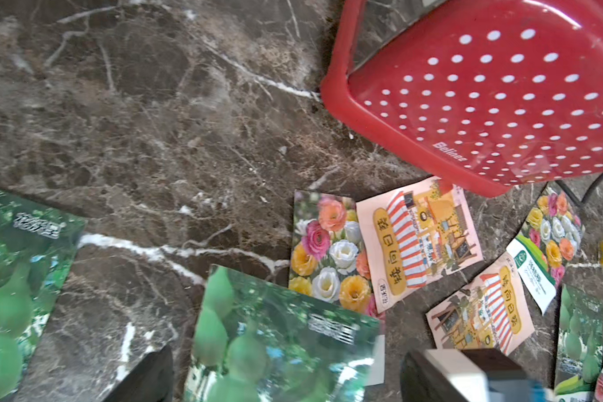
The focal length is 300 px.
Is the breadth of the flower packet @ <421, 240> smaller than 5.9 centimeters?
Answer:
no
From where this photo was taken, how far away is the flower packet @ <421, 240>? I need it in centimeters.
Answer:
~34.3 centimeters
